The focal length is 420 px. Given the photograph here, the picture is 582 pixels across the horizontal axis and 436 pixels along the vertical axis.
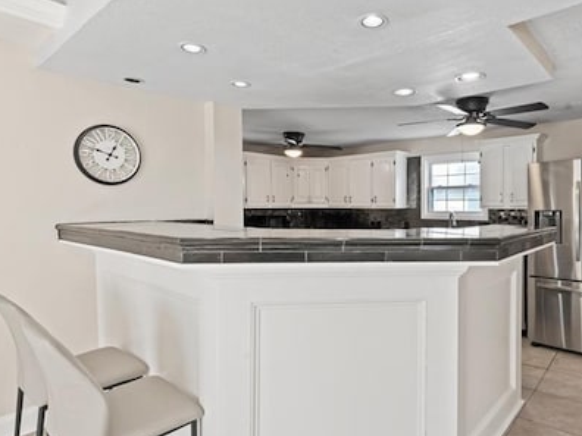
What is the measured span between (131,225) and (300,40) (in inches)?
58.7

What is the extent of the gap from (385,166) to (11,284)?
4345 mm

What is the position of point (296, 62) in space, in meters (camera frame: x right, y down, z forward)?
(0.04, -0.95, 2.57)

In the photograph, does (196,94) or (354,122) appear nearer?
(196,94)

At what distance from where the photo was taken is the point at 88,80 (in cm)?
306

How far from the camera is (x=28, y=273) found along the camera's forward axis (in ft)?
9.38

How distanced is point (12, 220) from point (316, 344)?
83.6 inches

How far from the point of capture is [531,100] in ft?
11.7

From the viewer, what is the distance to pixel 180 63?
2677mm

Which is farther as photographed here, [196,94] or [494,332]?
[196,94]

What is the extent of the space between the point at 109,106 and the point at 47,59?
21.1 inches

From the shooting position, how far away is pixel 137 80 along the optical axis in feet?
9.98

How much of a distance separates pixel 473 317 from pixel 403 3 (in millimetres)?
1505

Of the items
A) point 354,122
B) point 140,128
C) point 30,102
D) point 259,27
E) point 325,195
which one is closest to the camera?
point 259,27

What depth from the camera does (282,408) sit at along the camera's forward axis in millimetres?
1865

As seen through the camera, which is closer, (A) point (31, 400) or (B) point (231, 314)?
(B) point (231, 314)

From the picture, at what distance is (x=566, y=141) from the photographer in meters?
4.31

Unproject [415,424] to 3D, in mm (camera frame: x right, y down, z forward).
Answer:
(572, 944, 1876)

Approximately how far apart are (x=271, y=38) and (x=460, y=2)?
3.18 feet

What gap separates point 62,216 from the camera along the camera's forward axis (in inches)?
117

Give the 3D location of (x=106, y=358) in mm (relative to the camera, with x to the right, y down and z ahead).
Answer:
(-968, 752, 2366)

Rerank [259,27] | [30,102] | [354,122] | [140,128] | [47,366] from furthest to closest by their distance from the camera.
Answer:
[354,122]
[140,128]
[30,102]
[259,27]
[47,366]

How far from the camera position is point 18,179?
280cm
